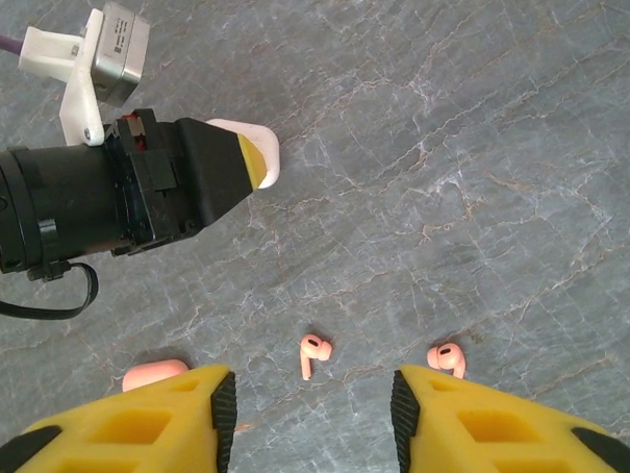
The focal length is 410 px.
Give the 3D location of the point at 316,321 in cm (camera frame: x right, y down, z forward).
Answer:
(0.1, 6.1, 29.5)

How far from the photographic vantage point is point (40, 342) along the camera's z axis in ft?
1.251

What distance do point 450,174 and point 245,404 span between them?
22.4 cm

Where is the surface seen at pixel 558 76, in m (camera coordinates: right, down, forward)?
(0.153, -0.100, 0.252)

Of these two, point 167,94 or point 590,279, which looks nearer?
point 590,279

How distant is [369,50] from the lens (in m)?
0.293

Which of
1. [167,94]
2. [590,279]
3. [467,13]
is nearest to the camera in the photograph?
[590,279]

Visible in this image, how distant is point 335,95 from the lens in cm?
29.9

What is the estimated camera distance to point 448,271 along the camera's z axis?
26.7 centimetres

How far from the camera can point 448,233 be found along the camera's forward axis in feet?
0.881

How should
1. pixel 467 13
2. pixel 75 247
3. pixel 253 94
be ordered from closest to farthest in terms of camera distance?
pixel 75 247 < pixel 467 13 < pixel 253 94

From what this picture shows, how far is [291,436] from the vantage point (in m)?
0.295

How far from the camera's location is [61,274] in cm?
19.0

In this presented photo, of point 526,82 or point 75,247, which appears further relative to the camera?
point 526,82

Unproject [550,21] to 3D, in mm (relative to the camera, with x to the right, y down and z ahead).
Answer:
(150, -137, 256)

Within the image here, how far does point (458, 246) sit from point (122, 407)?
0.234 meters

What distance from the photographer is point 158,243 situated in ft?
0.641

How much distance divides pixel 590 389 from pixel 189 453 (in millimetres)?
255

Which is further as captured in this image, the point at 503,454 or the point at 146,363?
the point at 146,363

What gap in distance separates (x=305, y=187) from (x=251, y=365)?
0.461 feet

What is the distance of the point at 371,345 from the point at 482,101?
0.588ft

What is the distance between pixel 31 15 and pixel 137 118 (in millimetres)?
345

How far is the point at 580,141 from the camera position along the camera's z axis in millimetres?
247
